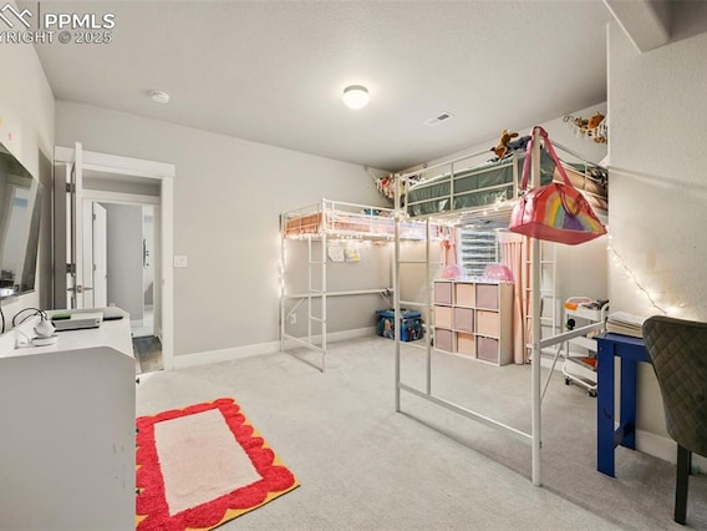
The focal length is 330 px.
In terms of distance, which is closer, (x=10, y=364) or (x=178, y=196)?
(x=10, y=364)

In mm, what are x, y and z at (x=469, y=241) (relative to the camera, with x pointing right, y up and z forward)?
(1626, 337, 4594)

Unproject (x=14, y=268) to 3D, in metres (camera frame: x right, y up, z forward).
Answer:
(-1.63, -0.02, 1.61)

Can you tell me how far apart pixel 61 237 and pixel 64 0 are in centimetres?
186

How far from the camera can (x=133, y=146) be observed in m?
3.43

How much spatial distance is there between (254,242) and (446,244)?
2.59 metres

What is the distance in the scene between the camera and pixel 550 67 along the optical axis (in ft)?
8.50

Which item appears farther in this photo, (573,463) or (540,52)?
(540,52)

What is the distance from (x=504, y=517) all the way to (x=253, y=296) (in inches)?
133

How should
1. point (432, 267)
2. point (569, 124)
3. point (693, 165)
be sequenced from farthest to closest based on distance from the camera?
point (432, 267), point (569, 124), point (693, 165)

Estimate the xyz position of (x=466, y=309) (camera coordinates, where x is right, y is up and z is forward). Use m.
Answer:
(1.37, -0.54, 4.01)

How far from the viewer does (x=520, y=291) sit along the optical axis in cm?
374

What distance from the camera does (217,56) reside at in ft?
8.04

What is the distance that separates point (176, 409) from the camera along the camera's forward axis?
2630 millimetres

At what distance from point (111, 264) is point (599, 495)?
23.0 feet

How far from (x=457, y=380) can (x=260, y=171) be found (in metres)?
3.33

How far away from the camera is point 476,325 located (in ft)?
12.8

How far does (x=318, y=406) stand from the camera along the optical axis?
263 centimetres

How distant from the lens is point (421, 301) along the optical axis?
16.8ft

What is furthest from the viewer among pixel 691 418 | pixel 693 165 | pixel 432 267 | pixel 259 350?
pixel 432 267

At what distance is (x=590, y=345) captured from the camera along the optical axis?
8.37 feet

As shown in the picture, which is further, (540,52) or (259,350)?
(259,350)

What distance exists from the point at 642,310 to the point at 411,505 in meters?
1.79
